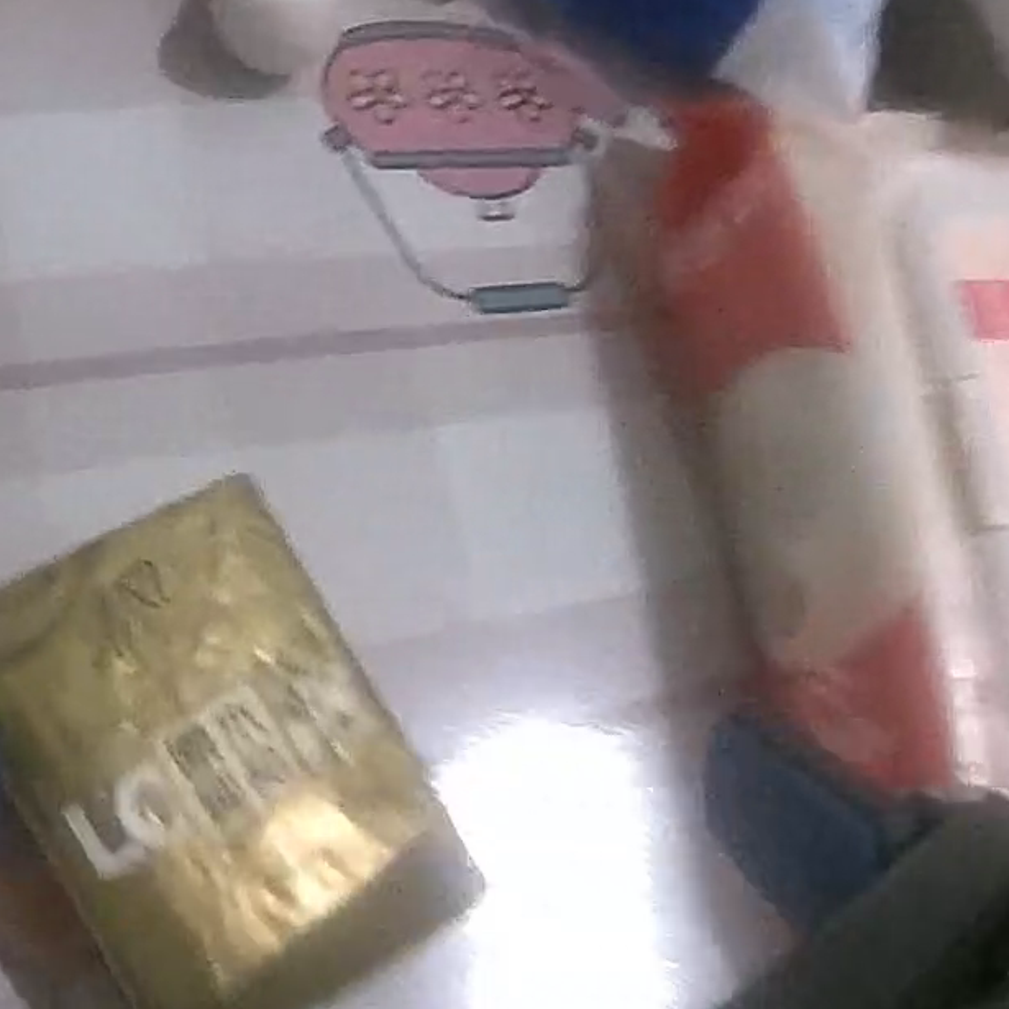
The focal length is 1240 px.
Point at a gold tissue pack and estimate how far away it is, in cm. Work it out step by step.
Location: (205, 765)
Endpoints: (82, 550), (338, 989)
Span in pixels = sqrt((338 - 82)^2 + (989 - 550)^2) = 508 px
True span: about 7.1 cm
Distance from the camera = focal length * true span / span in pixels = 1240 * 7.1 / 508 = 17.3 cm
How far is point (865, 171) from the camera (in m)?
0.23
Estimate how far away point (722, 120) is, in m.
0.24
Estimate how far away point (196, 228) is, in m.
0.23
